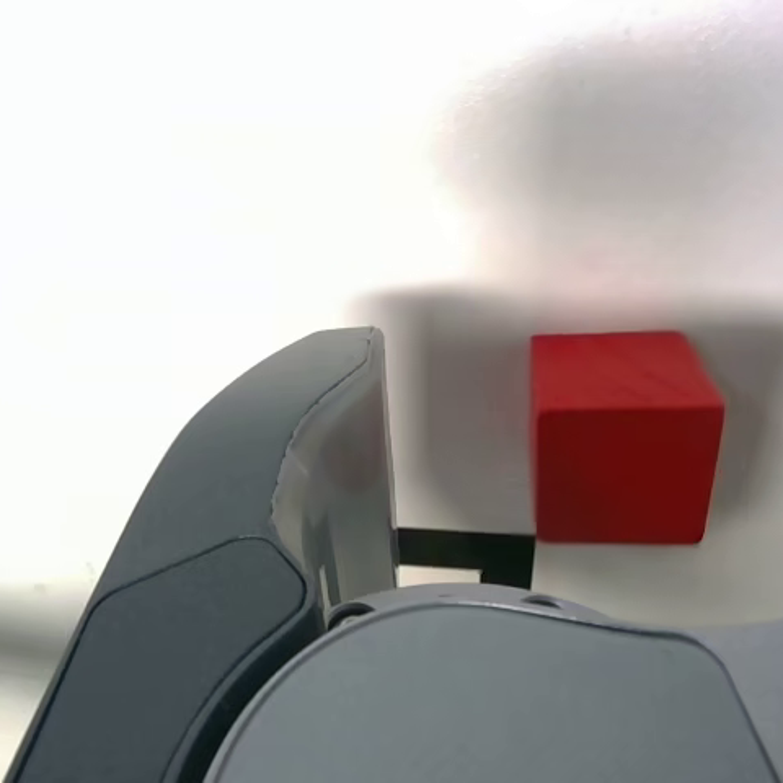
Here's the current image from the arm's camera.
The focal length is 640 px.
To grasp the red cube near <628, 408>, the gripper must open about 0.042 m.
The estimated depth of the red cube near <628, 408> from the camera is 0.144 m.
